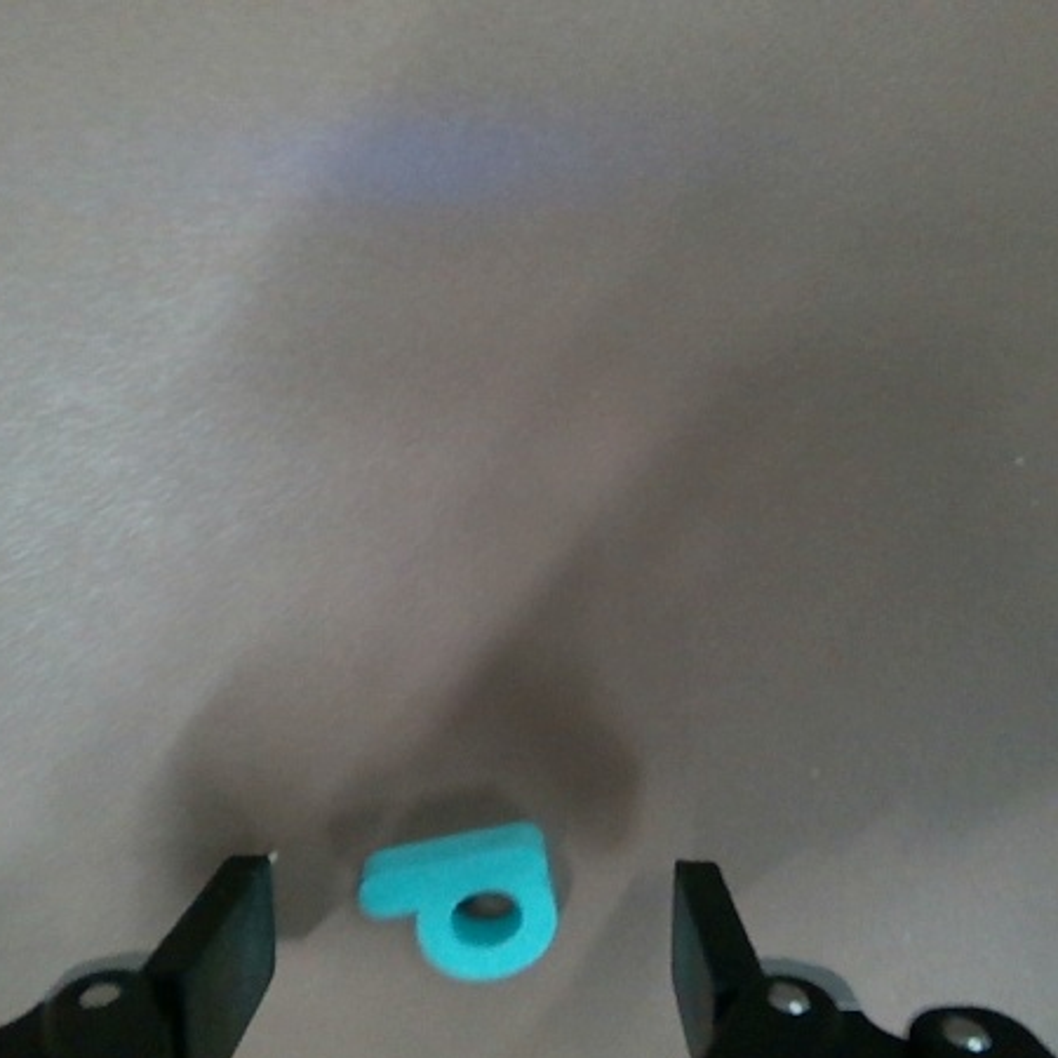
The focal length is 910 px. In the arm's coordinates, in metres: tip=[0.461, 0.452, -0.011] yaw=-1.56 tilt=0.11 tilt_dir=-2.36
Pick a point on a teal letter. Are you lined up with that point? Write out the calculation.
Teal letter: at (464, 901)
Spot straight below the gripper: (479, 899)
Error right in the image ~ -0.003 m
Error up in the image ~ 0.004 m
Image right, in the arm's axes = (cos(yaw), sin(yaw)) = (cos(-1.56), sin(-1.56)) = (0.011, -1.000)
Image up, in the arm's axes = (-sin(yaw), cos(yaw)) = (1.000, 0.011)
Move = error right * image right + error up * image up = -0.003 * (0.011, -1.000) + 0.004 * (1.000, 0.011) = (0.004, 0.003) m
Goal = tip + move = (0.461, 0.452) + (0.004, 0.003) = (0.465, 0.455) m
Distance to move = sqrt(0.004**2 + 0.003**2) = 0.005 m
Lined up (within 0.02 m)? 0.005 < 0.02, so yes
